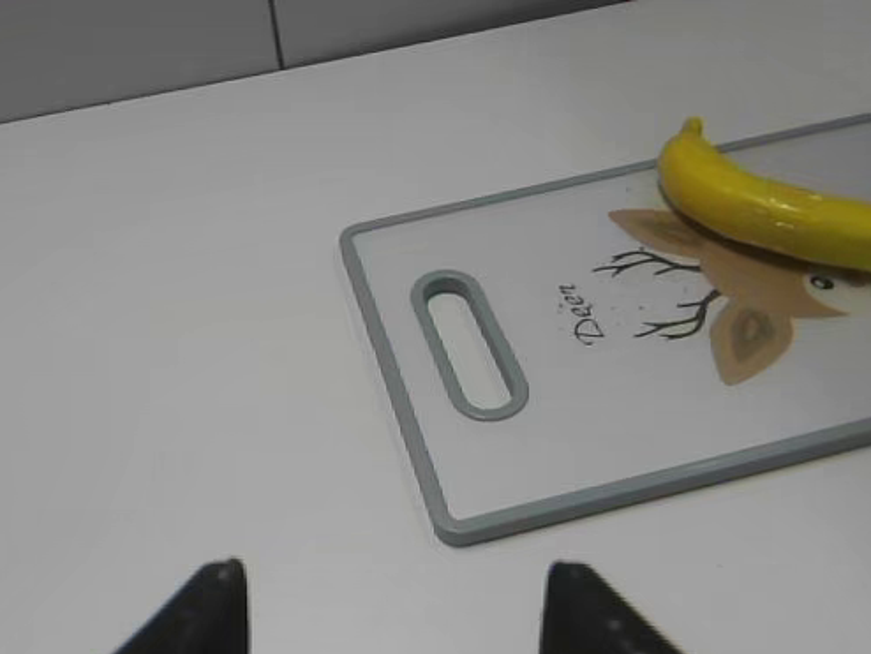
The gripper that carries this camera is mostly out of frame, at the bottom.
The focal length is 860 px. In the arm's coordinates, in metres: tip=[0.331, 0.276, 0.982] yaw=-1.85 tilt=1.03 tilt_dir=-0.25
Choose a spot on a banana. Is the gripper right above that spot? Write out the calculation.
Banana: at (804, 224)
Where the gripper would land: below the image
Gap right in the image ≈ 0.207 m
Gap up in the image ≈ 0.301 m
Image right, in the arm's axes = (cos(yaw), sin(yaw)) = (cos(-1.85), sin(-1.85)) = (-0.276, -0.961)
Image up, in the arm's axes = (-sin(yaw), cos(yaw)) = (0.961, -0.276)
Move = gap right * image right + gap up * image up = 0.207 * (-0.276, -0.961) + 0.301 * (0.961, -0.276) = (0.232, -0.282) m
Target = tip + move = (0.331, 0.276) + (0.232, -0.282) = (0.563, -0.006) m
Length of the move = sqrt(0.232^2 + (-0.282)^2) = 0.365 m
Lined up (within 0.02 m)? 0.365 >= 0.02, so no
